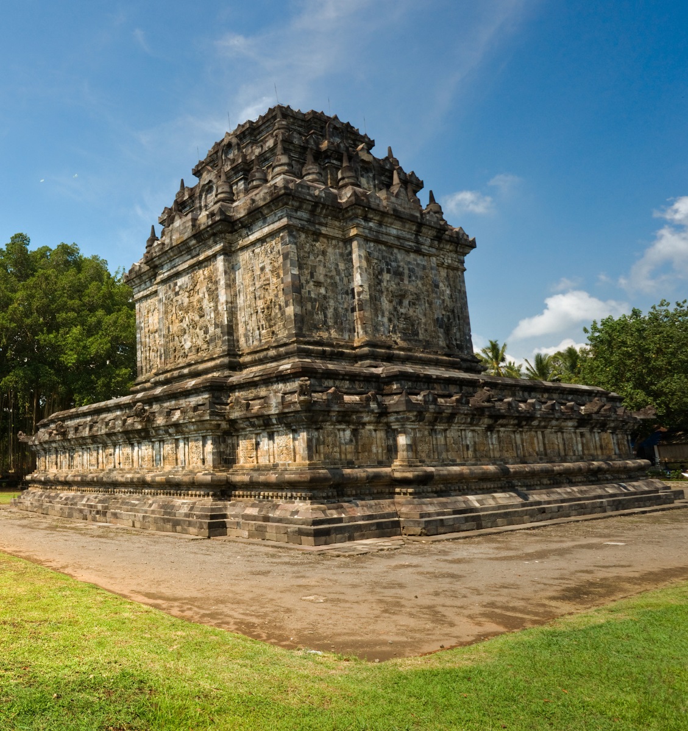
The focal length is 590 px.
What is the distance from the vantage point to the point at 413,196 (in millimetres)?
21609

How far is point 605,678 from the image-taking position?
14.9ft

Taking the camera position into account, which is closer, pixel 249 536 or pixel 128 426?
pixel 249 536

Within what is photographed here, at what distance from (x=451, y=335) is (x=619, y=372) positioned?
20140 millimetres

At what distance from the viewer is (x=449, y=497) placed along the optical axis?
14.7 meters

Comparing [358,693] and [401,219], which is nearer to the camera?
[358,693]

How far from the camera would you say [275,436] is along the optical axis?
14.4 m

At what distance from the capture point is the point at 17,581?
8.14m

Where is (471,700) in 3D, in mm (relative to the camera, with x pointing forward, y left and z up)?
(4207, -916, -2396)

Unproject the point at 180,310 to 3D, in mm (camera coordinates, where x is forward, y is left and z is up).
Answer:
(20828, 5785, 1932)

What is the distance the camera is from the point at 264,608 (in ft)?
23.5

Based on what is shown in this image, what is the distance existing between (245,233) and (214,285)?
6.82 feet

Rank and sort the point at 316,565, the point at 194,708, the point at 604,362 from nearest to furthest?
the point at 194,708, the point at 316,565, the point at 604,362

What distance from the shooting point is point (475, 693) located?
431 cm

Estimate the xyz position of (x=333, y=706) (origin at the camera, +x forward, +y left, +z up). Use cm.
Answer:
(414, 8, -240)

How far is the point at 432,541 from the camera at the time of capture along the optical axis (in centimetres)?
1246

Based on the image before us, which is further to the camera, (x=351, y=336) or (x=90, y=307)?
(x=90, y=307)

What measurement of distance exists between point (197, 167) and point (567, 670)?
24.2 meters

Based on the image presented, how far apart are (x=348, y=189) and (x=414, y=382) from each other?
682cm

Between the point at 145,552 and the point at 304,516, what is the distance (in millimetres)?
3288

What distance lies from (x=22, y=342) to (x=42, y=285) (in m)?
3.87

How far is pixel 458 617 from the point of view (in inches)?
259

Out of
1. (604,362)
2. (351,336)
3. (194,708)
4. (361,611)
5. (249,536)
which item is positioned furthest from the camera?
(604,362)
